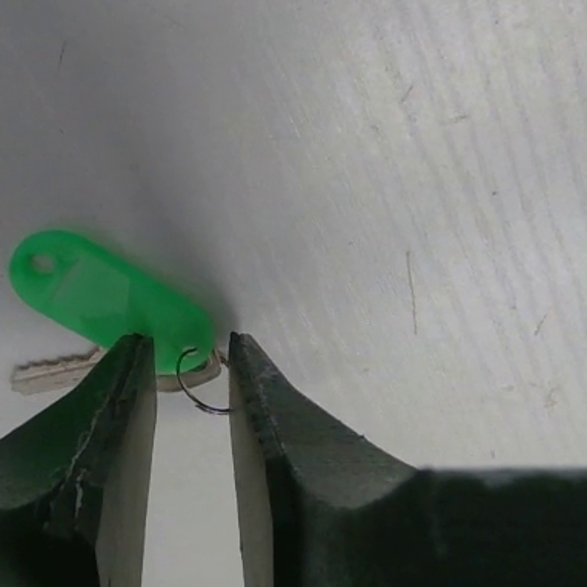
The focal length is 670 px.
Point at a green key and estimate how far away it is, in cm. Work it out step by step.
Location: (77, 285)
Edges: (17, 247), (206, 359)
Size in the image = sqrt((206 - 17)^2 + (359 - 247)^2) = 220 px
Actual size: about 5.0 cm
Distance from the camera = focal length * actual size / size in the image = 670 * 5.0 / 220 = 15.2 cm
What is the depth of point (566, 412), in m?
0.165
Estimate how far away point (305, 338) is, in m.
0.156
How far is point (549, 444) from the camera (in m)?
0.174
